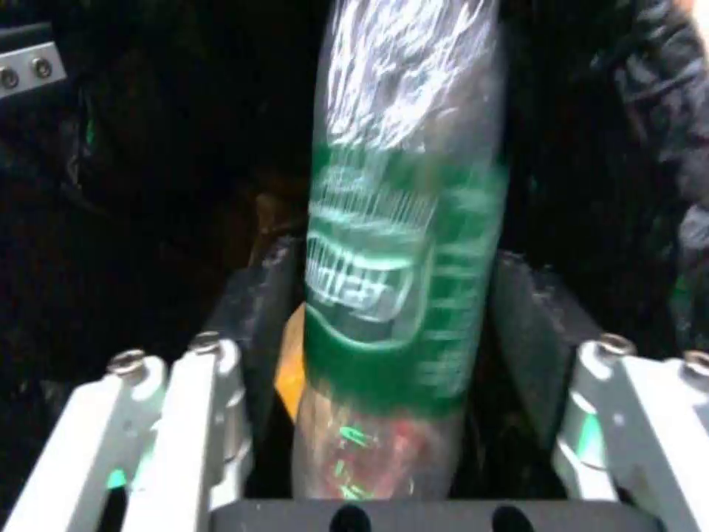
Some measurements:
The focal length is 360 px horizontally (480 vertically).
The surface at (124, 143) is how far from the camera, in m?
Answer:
~0.173 metres
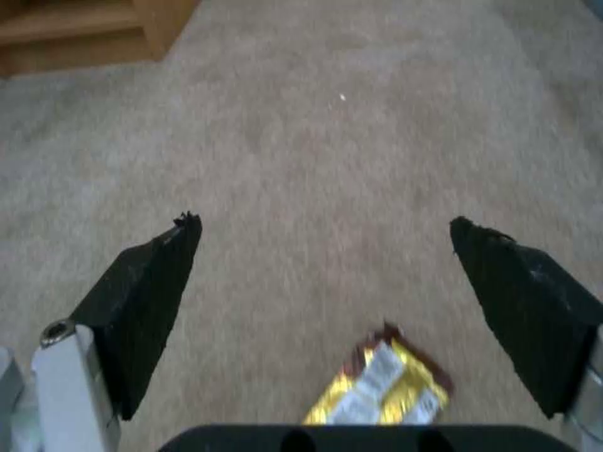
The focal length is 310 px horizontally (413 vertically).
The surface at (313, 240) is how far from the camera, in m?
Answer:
~0.342 metres
